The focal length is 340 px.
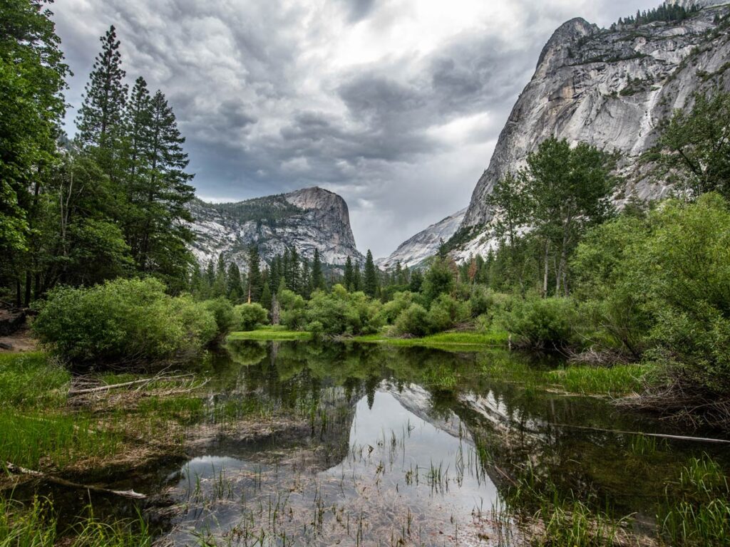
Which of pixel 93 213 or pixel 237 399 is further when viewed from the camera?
pixel 93 213

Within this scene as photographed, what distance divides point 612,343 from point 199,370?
2463 centimetres

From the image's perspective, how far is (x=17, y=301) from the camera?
968 inches

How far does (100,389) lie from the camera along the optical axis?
12.6 meters

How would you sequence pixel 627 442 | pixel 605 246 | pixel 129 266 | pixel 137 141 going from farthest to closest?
pixel 137 141 > pixel 129 266 > pixel 605 246 > pixel 627 442

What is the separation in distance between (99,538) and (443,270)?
138 ft

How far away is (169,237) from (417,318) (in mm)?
27226

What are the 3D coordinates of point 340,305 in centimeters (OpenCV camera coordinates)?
(-350, 451, 4878)

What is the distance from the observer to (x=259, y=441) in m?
9.03

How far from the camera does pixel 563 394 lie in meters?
13.4

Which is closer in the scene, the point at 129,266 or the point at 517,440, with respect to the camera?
the point at 517,440

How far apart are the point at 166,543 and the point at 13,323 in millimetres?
24727

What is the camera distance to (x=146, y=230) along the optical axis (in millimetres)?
29594

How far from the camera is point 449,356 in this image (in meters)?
26.9

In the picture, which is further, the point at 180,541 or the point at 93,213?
the point at 93,213

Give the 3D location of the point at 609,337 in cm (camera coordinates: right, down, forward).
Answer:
(1393, 363, 1952)

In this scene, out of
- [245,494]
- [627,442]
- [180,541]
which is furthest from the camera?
[627,442]

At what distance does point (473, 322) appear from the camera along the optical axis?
39.7 meters

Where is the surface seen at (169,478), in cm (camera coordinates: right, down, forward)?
(-382, 400, 670)

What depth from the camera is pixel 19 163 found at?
563 inches

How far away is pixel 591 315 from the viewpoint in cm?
1962

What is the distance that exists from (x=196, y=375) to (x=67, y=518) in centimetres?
1476

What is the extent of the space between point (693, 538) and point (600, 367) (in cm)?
1334
